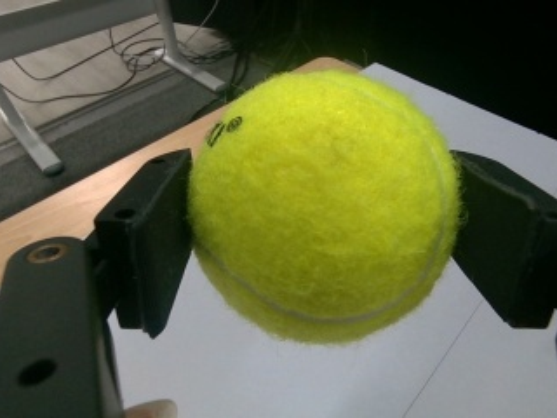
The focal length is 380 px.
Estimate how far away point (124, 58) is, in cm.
200.6
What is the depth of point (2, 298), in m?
0.061
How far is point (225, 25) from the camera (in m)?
1.818
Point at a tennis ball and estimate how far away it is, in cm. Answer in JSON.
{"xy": [326, 204], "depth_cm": 8.2}
